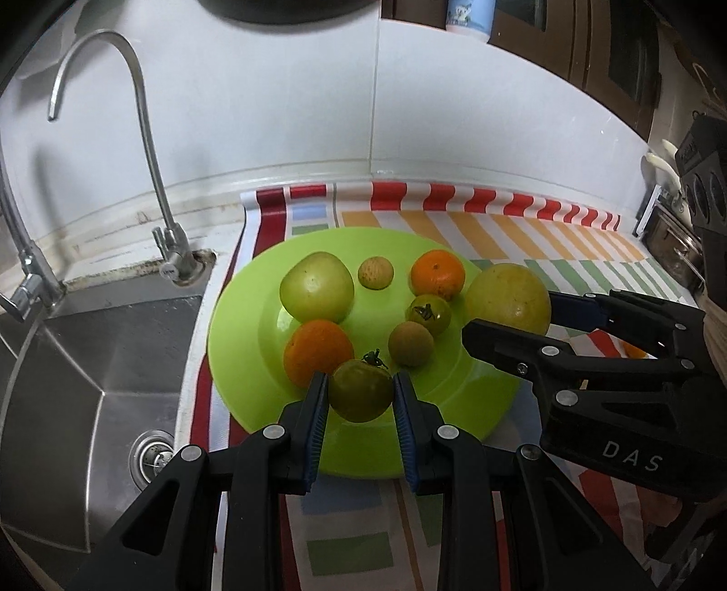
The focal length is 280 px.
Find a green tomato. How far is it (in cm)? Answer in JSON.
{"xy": [361, 389], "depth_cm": 10.9}
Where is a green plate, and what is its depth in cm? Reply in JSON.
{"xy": [236, 345], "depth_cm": 16.6}
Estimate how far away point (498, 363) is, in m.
0.105
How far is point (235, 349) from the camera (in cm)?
16.3
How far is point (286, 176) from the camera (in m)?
0.300
